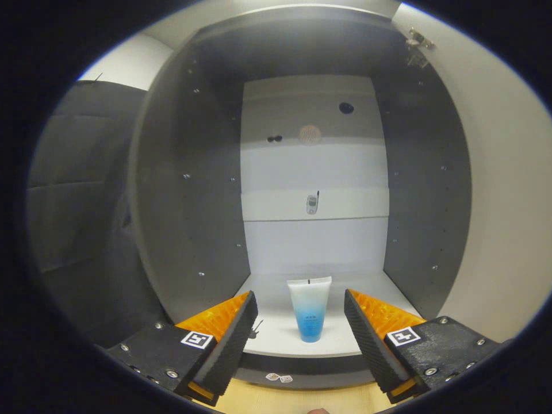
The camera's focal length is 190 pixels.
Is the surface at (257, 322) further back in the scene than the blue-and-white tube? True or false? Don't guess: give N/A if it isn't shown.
True
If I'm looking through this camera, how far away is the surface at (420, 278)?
About 0.213 metres
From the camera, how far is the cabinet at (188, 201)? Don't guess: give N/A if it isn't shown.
About 0.240 metres
